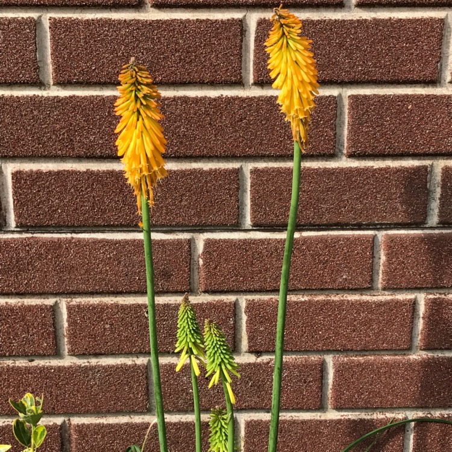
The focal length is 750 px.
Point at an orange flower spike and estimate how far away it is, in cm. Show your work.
Position in the image: (140, 131)
Edges: (132, 58), (140, 211)
Size in pixels = sqrt((140 - 132)^2 + (211 - 58)^2) = 153 px
Actual size ≈ 13.0 cm
Distance from the camera = focal length * actual size / size in pixels = 750 * 13.0 / 153 = 63.7 cm
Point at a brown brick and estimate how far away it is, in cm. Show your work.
Position in the image: (121, 200)
Edges: (14, 199), (237, 197)
Size in pixels = sqrt((237 - 14)^2 + (199 - 197)^2) = 223 px
Actual size ≈ 24.8 cm
Distance from the camera = focal length * actual size / size in pixels = 750 * 24.8 / 223 = 83.4 cm
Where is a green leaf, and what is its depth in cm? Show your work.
Position in the image: (21, 432)
Edges: (16, 419), (27, 446)
Size in pixels = sqrt((27 - 16)^2 + (446 - 419)^2) = 29 px
Actual size ≈ 3.0 cm
Distance from the camera = focal length * actual size / size in pixels = 750 * 3.0 / 29 = 77.6 cm
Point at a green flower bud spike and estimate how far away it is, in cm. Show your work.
Position in the image: (219, 357)
Edges: (209, 320), (232, 402)
Size in pixels = sqrt((232 - 209)^2 + (402 - 320)^2) = 85 px
Actual size ≈ 7.8 cm
Distance from the camera = focal length * actual size / size in pixels = 750 * 7.8 / 85 = 68.8 cm
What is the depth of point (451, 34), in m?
0.82
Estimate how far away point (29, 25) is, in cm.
79.2
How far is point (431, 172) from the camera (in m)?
0.84
